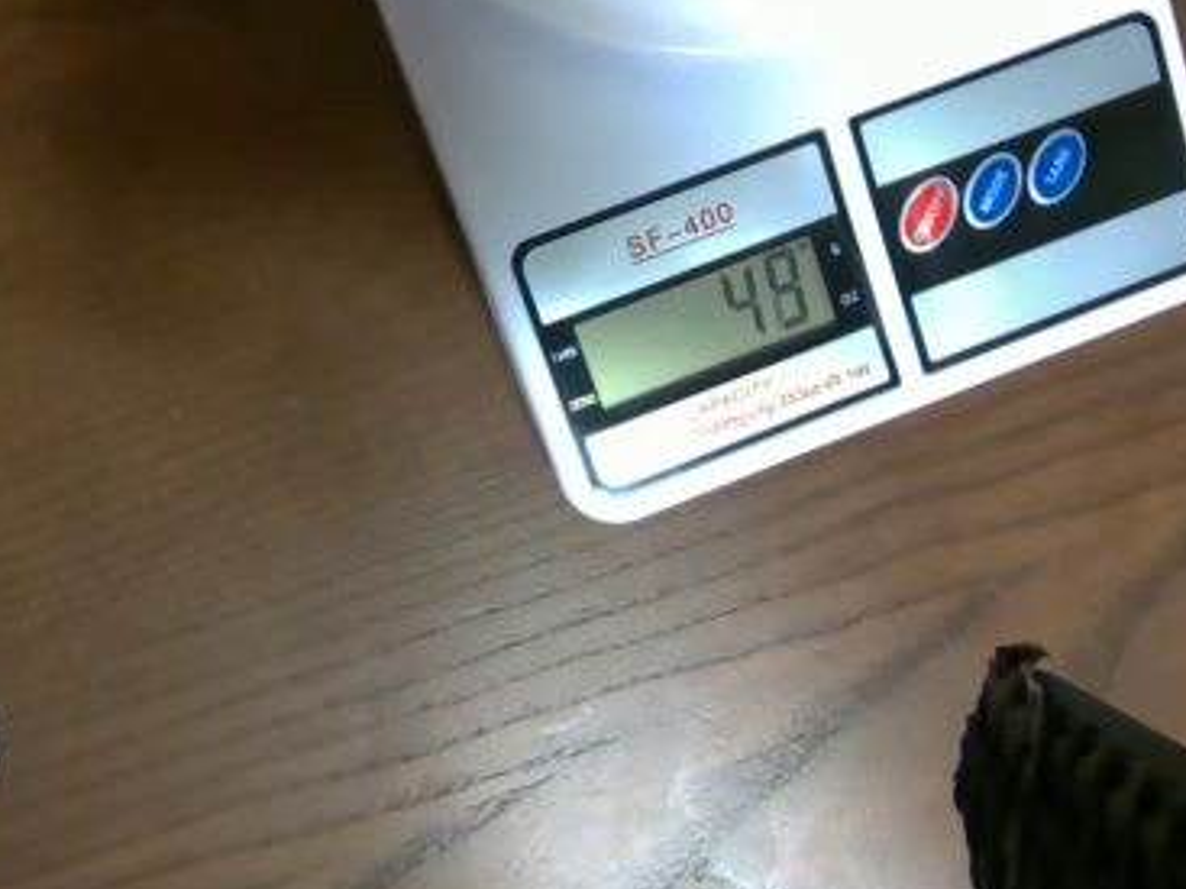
- depth of the display: 8.4 inches
- depth of the scale: 8.3 inches
- the display grasp width: 0.7 inches
